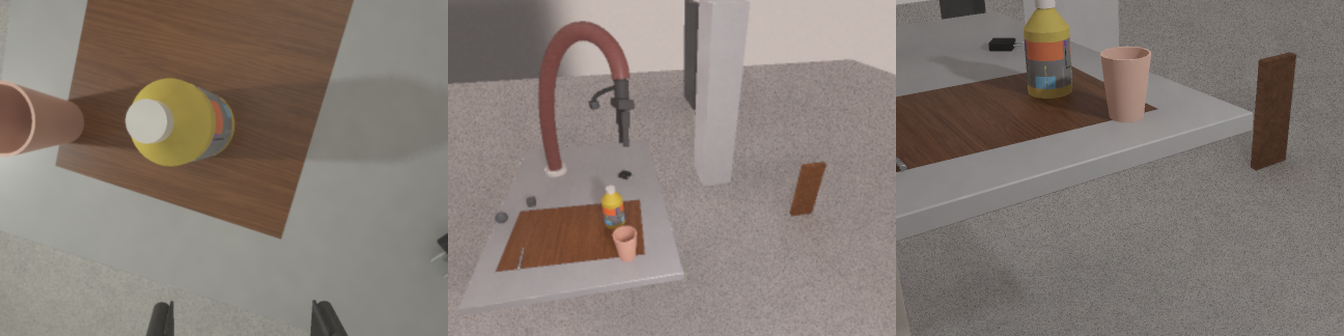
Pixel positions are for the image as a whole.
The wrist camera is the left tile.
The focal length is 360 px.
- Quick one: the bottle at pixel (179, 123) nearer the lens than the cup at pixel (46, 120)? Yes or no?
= yes
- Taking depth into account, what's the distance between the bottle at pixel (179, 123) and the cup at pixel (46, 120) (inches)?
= 6.2
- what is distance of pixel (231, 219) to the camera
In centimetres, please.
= 39.0
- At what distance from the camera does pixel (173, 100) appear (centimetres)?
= 26.5
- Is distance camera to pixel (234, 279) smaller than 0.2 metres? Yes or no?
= no
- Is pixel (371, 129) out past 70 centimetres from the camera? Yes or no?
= no
